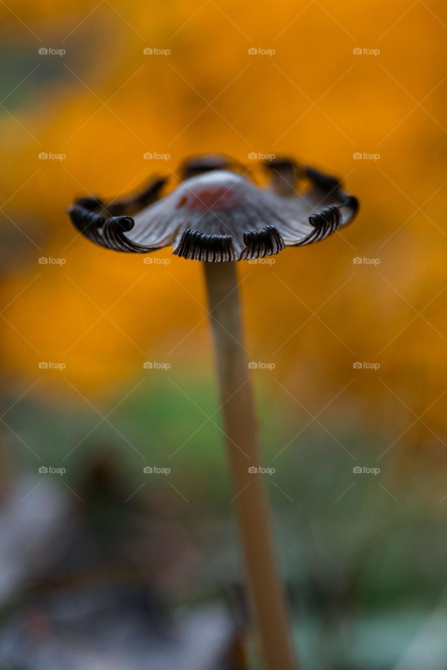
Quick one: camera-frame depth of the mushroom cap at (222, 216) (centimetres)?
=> The mushroom cap at (222, 216) sits about 12.6 cm away.
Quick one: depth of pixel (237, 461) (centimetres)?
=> Pixel (237, 461) sits about 13.0 cm away.
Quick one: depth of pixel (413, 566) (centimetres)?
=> Pixel (413, 566) sits about 16.4 cm away.
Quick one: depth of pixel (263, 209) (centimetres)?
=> Pixel (263, 209) sits about 13.0 cm away.
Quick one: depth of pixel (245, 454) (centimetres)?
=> Pixel (245, 454) sits about 13.0 cm away.
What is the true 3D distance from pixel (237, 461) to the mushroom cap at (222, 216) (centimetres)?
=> About 3.4 cm, straight-line.
